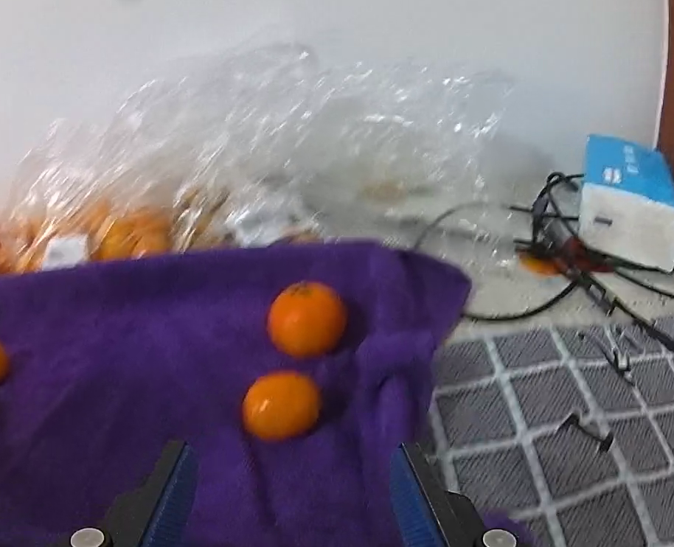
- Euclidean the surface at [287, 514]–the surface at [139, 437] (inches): 3.7
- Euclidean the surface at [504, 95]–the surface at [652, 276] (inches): 7.2
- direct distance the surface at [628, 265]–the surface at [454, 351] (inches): 7.2
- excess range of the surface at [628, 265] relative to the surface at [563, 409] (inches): 4.0
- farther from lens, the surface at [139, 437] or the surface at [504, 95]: surface at [504, 95]
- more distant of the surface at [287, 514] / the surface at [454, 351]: surface at [454, 351]
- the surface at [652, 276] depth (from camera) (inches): 11.7
